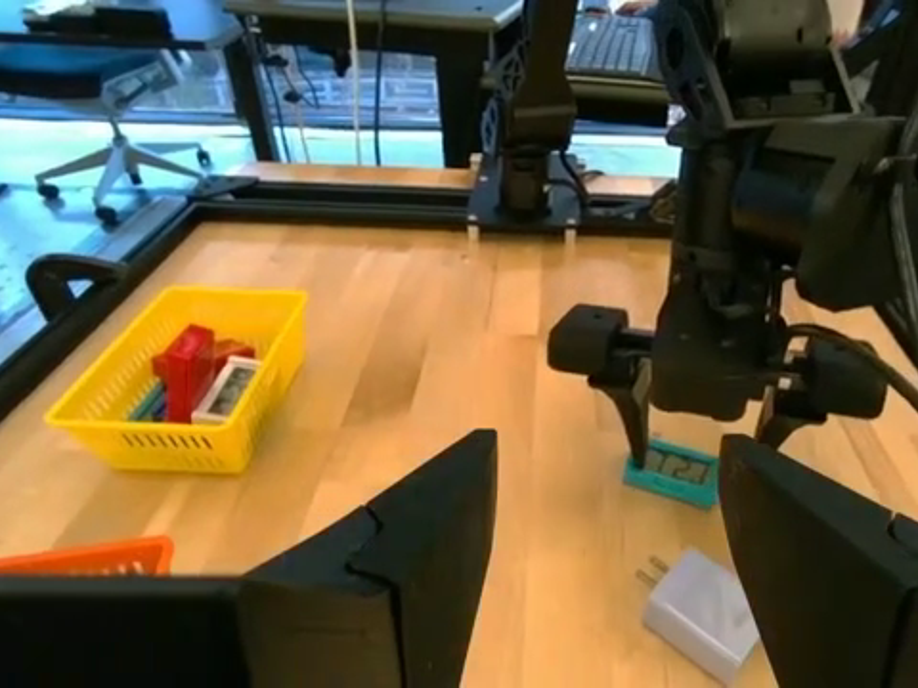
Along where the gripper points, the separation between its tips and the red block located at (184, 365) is 29 centimeters.
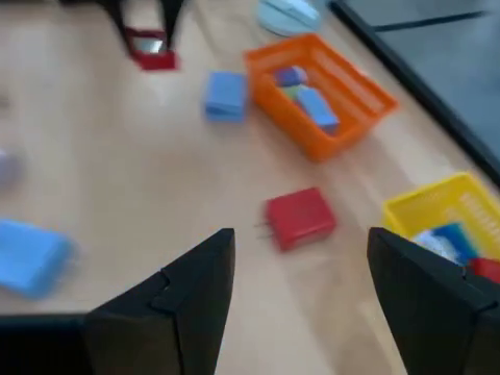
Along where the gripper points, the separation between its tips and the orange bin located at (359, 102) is 33 centimeters.
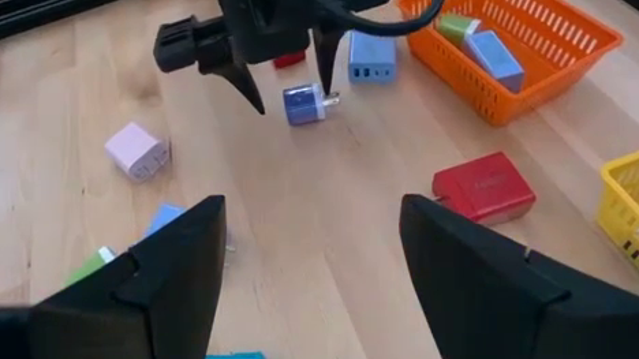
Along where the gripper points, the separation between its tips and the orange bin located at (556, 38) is 31 centimeters.
